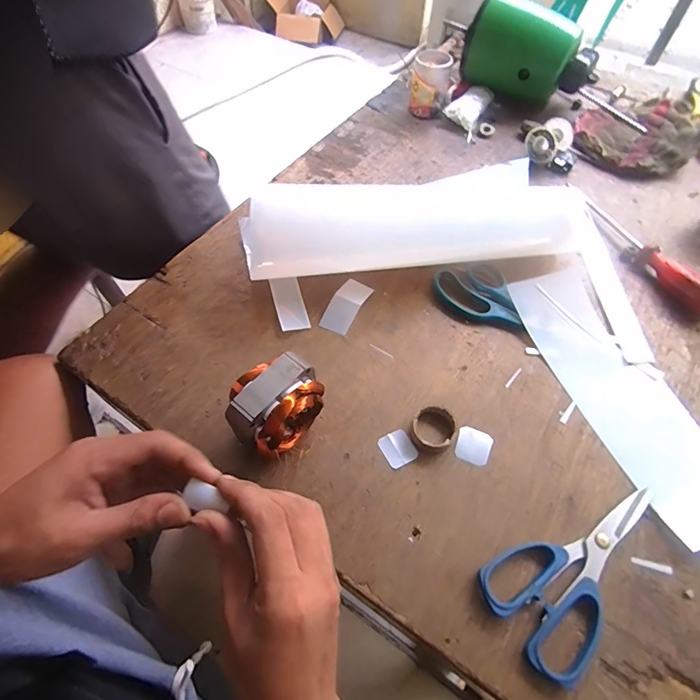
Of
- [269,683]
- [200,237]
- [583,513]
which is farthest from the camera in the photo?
[200,237]

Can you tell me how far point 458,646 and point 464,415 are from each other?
186 mm

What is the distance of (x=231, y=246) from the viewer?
0.512 m

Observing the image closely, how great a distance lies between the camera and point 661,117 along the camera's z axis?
644 millimetres

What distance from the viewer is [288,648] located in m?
0.212

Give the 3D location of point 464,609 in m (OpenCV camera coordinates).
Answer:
(0.089, 0.201, 0.312)

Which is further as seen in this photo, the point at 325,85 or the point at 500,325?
the point at 325,85

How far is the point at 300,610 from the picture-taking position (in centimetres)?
21.2

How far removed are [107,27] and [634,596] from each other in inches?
24.55

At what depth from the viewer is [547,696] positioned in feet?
0.931

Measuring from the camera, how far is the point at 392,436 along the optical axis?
0.383 meters

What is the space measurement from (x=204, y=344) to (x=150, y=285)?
0.116 m

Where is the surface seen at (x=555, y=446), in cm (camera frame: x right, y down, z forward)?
(19.4, 9.1, 38.1)

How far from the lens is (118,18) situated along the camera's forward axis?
0.335 m

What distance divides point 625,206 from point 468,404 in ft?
1.324

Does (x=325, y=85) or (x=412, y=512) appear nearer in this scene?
(x=412, y=512)

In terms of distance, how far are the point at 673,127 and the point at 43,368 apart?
0.926 meters

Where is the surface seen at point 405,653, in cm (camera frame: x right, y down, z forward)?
(9.4, 51.4, 68.4)

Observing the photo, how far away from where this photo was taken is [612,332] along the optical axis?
0.445m

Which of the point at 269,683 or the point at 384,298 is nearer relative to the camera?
the point at 269,683

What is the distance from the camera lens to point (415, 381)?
416 mm

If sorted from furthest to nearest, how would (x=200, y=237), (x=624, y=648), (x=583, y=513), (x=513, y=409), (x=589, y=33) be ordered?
1. (x=589, y=33)
2. (x=200, y=237)
3. (x=513, y=409)
4. (x=583, y=513)
5. (x=624, y=648)

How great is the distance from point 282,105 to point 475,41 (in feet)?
5.259
